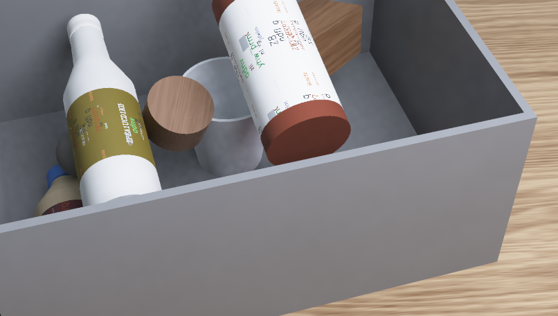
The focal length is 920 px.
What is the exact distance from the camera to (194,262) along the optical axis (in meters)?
0.672

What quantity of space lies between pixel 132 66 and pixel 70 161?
0.539 ft

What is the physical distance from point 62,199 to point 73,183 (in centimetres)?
2.3

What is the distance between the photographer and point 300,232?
0.684 meters

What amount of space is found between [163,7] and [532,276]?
0.412 meters

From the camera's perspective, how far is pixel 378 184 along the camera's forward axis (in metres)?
0.672

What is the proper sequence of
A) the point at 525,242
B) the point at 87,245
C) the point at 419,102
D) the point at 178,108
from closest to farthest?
the point at 87,245
the point at 178,108
the point at 525,242
the point at 419,102

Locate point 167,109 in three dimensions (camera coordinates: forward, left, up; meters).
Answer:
(0.748, 0.090, 0.039)

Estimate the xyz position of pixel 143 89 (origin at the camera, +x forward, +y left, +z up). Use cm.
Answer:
(93.0, 13.6, 6.9)

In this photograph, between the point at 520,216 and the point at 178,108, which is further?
the point at 520,216

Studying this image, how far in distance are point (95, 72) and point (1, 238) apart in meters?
0.197

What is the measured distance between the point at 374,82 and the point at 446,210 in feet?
0.857

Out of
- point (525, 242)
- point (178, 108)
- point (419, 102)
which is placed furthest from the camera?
point (419, 102)

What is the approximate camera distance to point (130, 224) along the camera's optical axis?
624 millimetres

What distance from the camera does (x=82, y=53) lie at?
0.788 m

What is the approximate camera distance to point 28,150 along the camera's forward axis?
88.0 cm

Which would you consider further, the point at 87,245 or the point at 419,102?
the point at 419,102

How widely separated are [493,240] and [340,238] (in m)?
0.147

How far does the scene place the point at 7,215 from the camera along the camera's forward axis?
0.776 meters

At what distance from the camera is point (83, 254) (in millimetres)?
631

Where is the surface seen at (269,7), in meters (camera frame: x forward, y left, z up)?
(0.716, 0.007, 0.117)

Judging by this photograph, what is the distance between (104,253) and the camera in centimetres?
63.7
